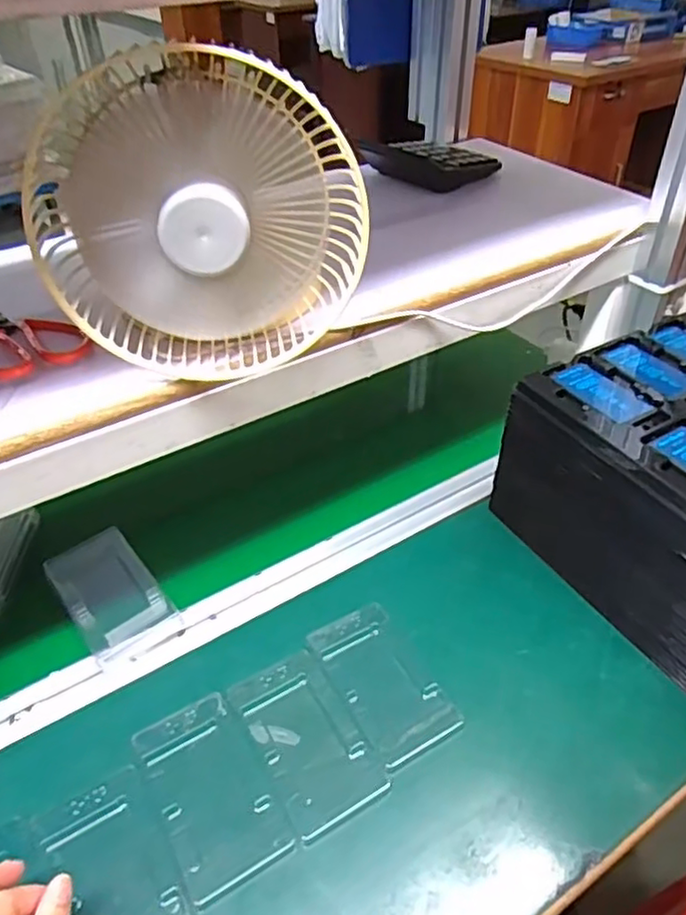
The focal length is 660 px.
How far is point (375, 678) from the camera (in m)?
0.526
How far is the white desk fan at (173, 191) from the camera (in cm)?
42.1
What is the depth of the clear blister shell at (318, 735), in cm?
49.6
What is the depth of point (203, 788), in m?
0.461
